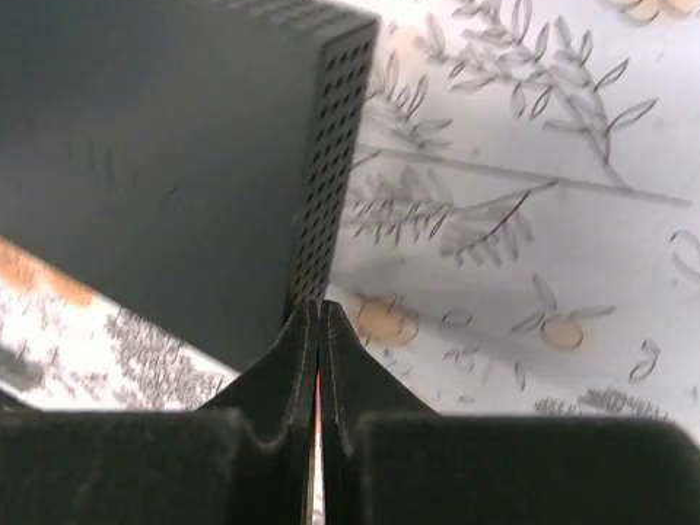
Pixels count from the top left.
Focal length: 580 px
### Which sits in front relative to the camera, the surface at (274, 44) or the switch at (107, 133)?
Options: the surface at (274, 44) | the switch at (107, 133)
the surface at (274, 44)

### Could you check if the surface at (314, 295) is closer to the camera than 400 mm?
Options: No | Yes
Yes

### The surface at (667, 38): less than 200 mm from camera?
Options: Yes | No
Yes

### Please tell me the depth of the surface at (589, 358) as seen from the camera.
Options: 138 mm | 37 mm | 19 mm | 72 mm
138 mm

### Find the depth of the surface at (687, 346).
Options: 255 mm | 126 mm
126 mm

